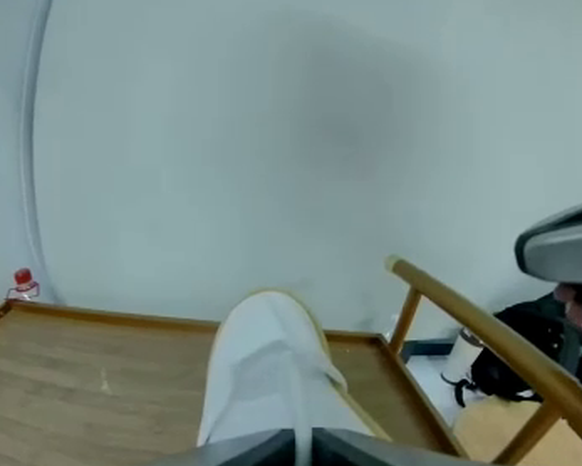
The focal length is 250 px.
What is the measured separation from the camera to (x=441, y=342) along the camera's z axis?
69.7cm

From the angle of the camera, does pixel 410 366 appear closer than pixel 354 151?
No

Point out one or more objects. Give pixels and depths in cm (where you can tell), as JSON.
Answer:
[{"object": "white wall", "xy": [311, 104], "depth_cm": 43.4}, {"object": "tray", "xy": [42, 398]}, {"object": "curved back rail", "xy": [515, 359], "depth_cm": 15.7}, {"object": "slipper", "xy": [260, 372]}]

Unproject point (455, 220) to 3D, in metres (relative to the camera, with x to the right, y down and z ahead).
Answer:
(0.374, -0.045, 0.532)

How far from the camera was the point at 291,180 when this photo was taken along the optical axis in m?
0.466

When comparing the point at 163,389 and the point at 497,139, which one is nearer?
the point at 163,389

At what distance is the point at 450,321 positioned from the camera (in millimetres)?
653

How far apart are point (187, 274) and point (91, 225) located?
0.210 meters

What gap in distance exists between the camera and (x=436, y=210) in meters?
0.519

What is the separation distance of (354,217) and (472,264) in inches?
14.49

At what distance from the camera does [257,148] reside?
0.442 meters

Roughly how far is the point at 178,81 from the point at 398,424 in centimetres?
59.4

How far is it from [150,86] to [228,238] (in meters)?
0.300

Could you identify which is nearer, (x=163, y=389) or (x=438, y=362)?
(x=163, y=389)

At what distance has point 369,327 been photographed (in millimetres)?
590

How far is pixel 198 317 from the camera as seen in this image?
0.508m

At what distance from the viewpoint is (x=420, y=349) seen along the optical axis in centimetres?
70.2

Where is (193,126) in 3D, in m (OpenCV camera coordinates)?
(-0.160, -0.183, 0.418)
